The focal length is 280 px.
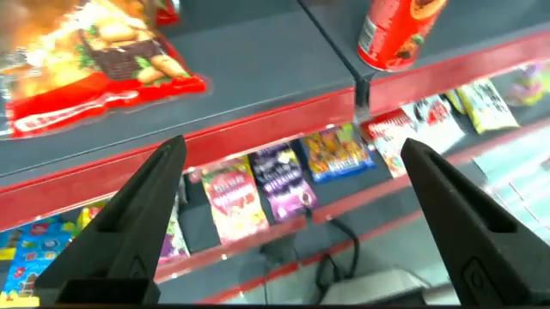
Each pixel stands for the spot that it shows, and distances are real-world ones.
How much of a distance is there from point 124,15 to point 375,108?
0.267 m

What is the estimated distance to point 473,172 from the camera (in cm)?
119.0

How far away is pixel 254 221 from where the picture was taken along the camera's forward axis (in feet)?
2.060

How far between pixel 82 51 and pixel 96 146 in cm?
8.1

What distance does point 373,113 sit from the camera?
1.069 ft

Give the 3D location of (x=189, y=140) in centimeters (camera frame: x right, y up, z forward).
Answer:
(-7.9, 1.9, 26.3)

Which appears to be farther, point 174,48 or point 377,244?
point 377,244

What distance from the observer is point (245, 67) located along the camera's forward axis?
306 millimetres

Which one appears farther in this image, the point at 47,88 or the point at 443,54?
the point at 443,54

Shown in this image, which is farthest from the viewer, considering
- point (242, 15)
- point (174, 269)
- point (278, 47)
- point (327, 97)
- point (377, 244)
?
point (377, 244)

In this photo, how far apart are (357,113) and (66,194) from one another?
0.299 metres

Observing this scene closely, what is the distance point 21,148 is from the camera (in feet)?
0.812

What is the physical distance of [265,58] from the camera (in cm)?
31.4

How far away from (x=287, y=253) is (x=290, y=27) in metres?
0.772

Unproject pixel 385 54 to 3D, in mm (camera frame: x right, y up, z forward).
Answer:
(116, 110, 292)

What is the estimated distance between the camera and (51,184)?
240 mm

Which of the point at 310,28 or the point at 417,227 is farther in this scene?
the point at 417,227

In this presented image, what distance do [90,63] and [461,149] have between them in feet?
2.797

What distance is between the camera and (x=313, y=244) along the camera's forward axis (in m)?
0.997

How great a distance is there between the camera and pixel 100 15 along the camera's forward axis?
0.765ft

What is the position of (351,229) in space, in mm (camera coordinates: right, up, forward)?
(284, -253, 1029)

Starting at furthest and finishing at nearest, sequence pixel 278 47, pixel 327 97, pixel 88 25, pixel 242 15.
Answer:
pixel 242 15, pixel 278 47, pixel 327 97, pixel 88 25

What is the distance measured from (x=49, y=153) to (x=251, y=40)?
0.233 m
